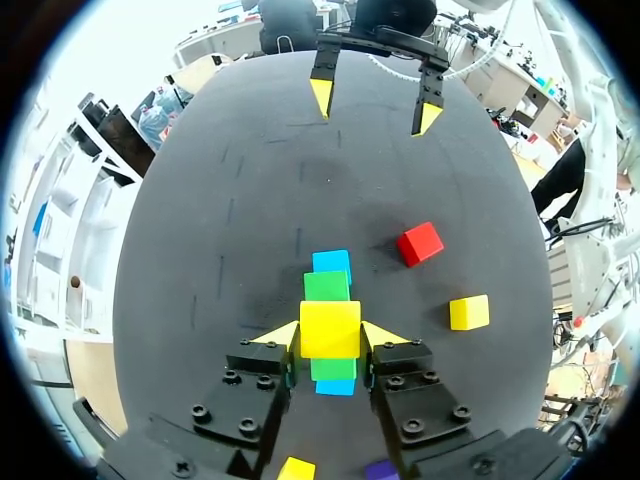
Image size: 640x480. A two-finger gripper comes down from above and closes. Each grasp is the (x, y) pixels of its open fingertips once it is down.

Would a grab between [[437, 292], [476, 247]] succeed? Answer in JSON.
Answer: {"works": false, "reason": "misses"}

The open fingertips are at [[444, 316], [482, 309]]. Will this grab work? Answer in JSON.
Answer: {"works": true}

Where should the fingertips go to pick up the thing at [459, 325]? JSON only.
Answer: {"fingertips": [[463, 288], [464, 338]]}

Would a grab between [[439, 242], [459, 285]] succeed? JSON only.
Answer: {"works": false, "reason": "slips"}

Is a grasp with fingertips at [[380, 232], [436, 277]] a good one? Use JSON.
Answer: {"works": true}

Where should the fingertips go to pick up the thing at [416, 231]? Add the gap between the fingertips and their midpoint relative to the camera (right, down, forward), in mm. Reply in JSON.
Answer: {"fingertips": [[391, 267], [440, 235]], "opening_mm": 67, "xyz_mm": [89, 6, 199]}

